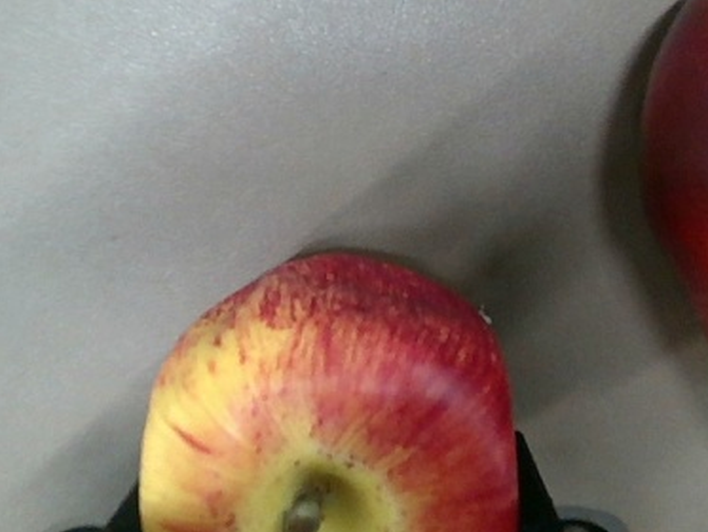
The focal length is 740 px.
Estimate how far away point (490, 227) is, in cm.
17.2
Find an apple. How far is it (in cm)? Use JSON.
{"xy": [331, 475], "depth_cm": 12.8}
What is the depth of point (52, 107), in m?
0.159
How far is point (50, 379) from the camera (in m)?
0.171
